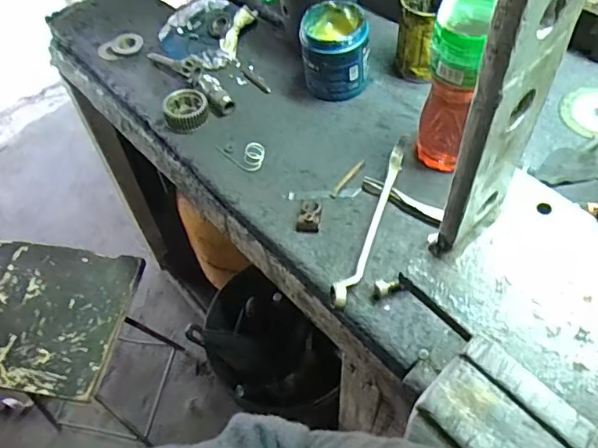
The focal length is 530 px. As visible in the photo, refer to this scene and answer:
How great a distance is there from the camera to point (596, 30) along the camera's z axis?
70.4cm

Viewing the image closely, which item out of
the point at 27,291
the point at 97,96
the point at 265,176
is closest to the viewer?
the point at 265,176

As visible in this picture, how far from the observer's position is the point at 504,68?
187 mm

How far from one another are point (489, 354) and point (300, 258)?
36.8 cm

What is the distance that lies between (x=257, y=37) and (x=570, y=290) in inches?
26.78

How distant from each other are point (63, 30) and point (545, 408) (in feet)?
2.856

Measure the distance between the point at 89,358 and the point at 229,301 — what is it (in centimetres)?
27.5

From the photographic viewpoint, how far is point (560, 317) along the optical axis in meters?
0.279

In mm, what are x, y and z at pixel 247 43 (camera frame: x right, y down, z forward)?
(-81, -284, 834)

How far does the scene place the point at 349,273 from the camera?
1.931 feet

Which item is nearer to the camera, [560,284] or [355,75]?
[560,284]

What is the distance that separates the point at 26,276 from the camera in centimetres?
102.3

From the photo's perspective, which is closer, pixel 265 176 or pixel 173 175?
pixel 265 176

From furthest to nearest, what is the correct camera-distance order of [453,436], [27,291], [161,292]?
1. [161,292]
2. [27,291]
3. [453,436]

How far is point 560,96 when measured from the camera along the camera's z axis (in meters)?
0.721

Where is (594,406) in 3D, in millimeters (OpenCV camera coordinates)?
(142, 88, 255)

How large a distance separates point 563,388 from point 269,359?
87.1 centimetres

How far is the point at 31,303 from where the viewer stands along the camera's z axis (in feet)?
3.237

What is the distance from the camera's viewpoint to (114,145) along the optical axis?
1.073 metres

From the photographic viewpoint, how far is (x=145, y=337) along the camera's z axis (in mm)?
1500

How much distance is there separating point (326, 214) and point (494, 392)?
0.411 metres

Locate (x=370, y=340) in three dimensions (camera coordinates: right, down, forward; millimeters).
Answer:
(77, 125, 571)
